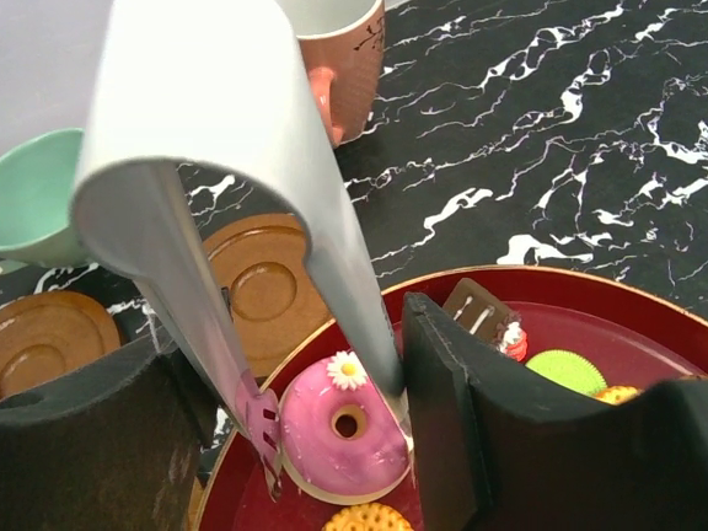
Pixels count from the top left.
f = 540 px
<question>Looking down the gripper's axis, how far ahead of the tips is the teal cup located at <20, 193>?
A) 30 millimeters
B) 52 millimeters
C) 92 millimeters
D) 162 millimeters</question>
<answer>D</answer>
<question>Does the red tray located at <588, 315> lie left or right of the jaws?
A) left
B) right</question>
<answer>B</answer>
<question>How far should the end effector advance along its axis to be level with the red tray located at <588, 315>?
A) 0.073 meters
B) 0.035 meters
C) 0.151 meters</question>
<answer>A</answer>
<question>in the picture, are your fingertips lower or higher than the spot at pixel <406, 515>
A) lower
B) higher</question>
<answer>B</answer>
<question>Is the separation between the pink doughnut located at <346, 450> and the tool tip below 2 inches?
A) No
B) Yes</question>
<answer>A</answer>
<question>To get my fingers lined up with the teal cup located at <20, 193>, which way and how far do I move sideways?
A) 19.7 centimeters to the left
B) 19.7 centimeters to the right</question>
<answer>A</answer>
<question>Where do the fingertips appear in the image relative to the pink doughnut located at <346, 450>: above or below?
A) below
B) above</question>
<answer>B</answer>
